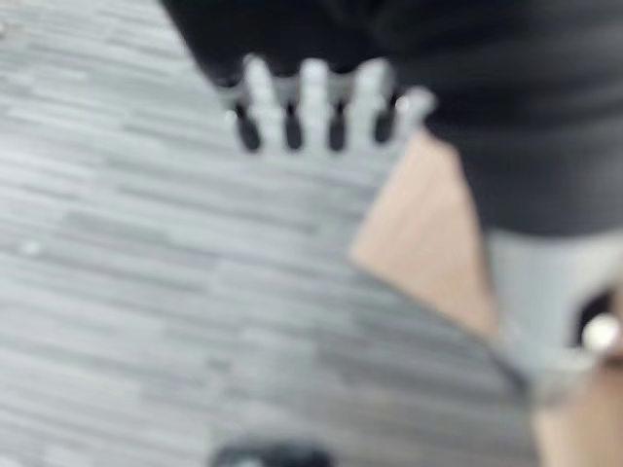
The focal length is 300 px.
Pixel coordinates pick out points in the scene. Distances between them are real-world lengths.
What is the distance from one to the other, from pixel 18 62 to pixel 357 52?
1.151 m

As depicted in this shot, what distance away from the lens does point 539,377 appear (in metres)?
0.171

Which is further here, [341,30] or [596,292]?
[596,292]

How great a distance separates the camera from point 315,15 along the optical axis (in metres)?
0.074

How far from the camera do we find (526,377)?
175 mm

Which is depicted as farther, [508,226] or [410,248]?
[410,248]

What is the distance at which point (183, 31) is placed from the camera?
0.078 meters

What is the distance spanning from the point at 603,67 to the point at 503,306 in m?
0.109

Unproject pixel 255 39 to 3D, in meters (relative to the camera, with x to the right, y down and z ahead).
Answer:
(-0.017, -0.056, 0.081)

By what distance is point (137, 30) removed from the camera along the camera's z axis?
3.099 feet

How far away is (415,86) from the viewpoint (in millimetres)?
83

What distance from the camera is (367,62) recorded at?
0.091m

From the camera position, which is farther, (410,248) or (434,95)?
(410,248)

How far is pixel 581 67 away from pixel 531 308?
10.8cm

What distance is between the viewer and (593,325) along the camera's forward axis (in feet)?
0.518

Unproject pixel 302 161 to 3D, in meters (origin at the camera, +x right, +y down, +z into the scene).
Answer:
(-0.041, -0.226, 0.765)

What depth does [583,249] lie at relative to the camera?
117 millimetres

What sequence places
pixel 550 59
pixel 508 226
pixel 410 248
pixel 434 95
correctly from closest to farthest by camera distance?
pixel 550 59
pixel 434 95
pixel 508 226
pixel 410 248

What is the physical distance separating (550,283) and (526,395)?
9.7cm

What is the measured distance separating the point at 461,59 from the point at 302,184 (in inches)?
25.86

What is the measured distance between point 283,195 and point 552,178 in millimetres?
627

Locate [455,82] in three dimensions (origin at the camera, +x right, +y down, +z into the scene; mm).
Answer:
(39, -49, 88)

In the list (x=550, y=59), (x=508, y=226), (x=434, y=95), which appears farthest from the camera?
(x=508, y=226)
